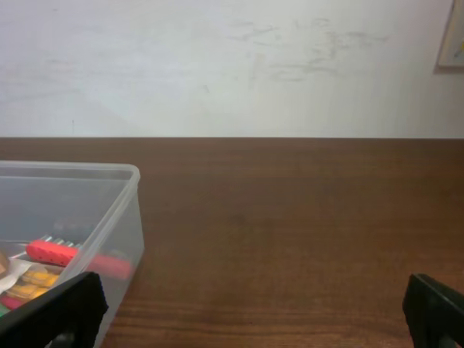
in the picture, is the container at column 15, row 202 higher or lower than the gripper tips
Higher.
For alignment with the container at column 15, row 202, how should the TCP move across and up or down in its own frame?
Left 25.1 centimetres, down 9.5 centimetres.
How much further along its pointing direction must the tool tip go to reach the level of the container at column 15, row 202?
21.4 centimetres.
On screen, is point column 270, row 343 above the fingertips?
No.
